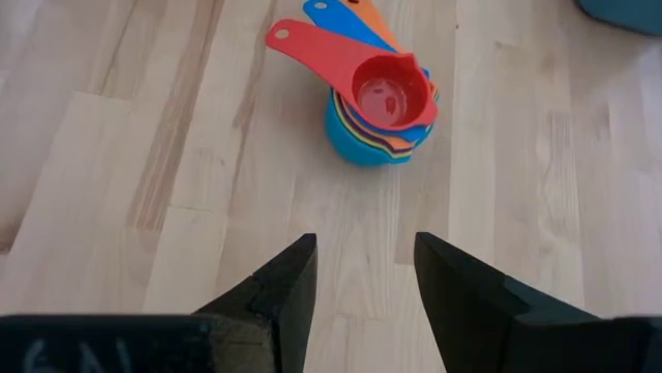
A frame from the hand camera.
Query: side-to-side offset of the red cup at pixel x=390, y=91 from fingertips
I need it in centimetres. Roughly is fine. Just the number. Count right as positive.
Result: 3
Query: Along the tool's up/down axis, how far is the red cup at pixel x=390, y=91 from the gripper's pointing line, in centimetres? Roughly is fine. Just the number. Count up as positive.
Result: 3
Query: How far does the TCP still need to travel forward to reach the level of the red cup at pixel x=390, y=91, in centimetres? Roughly is fine. Just the number.
Result: 17
